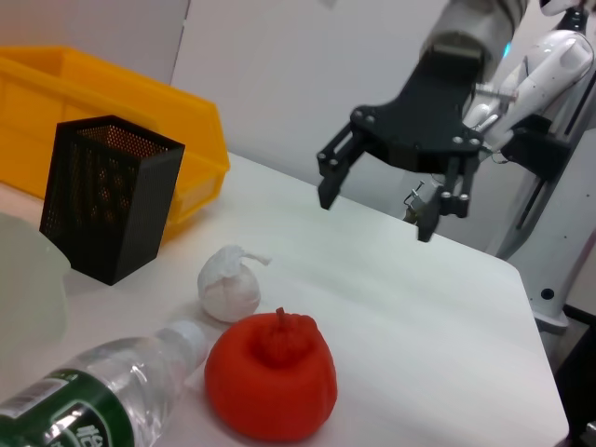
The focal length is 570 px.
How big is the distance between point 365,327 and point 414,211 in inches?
64.93

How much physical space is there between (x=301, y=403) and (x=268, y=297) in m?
0.18

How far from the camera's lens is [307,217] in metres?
0.74

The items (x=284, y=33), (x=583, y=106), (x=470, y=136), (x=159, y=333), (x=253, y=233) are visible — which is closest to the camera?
(x=159, y=333)

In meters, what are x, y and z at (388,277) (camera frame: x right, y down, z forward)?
(0.111, 0.058, 0.645)

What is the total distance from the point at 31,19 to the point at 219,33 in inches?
14.11

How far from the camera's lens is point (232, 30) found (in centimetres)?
87.2

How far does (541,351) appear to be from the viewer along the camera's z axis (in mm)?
593

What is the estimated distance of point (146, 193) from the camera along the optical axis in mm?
435

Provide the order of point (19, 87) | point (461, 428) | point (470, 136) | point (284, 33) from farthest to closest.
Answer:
point (284, 33) > point (19, 87) > point (461, 428) > point (470, 136)

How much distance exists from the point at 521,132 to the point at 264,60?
1.32 meters

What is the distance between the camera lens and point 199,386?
373 millimetres

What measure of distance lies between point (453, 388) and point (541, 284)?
1781 millimetres

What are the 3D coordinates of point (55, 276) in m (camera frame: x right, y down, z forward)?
(-0.152, 0.032, 0.370)

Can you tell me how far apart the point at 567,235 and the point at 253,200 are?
1.62 m

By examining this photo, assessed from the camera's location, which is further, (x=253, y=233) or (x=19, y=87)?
(x=253, y=233)

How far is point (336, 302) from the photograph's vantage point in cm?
54.6

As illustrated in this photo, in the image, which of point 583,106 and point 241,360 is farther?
point 583,106

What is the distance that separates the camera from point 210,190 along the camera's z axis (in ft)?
1.96

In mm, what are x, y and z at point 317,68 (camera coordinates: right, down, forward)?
(39, -240, 865)

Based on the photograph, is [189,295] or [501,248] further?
[501,248]

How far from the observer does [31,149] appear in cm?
52.6

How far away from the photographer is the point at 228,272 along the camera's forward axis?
1.395ft
